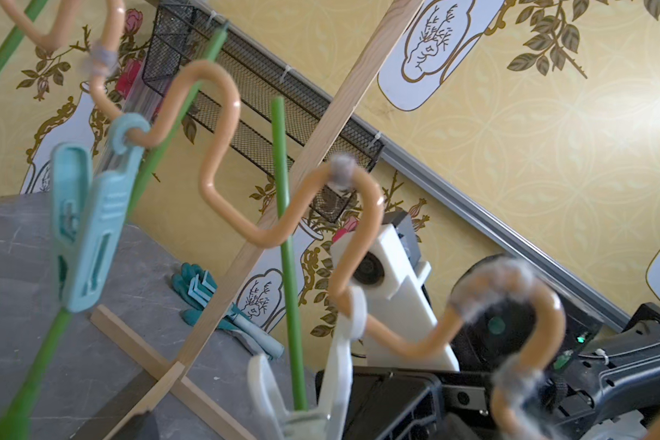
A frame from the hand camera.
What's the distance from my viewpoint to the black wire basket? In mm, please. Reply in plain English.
It's roughly 688 mm from the lens.
